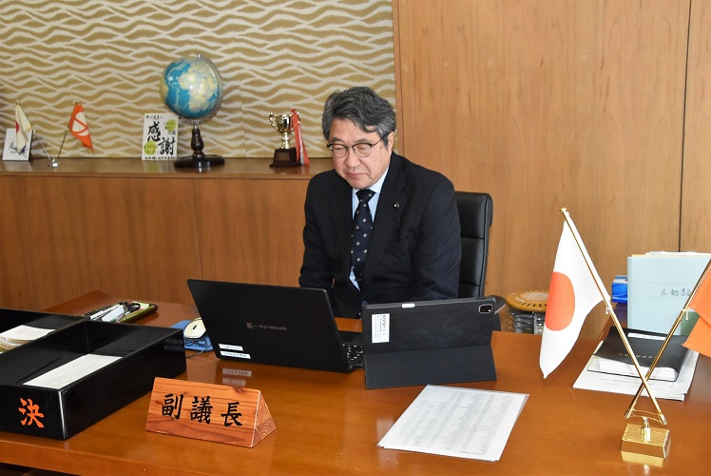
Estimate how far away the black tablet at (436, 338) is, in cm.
178.0
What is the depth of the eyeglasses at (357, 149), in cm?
229.7
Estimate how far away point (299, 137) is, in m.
3.487
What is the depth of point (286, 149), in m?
3.470
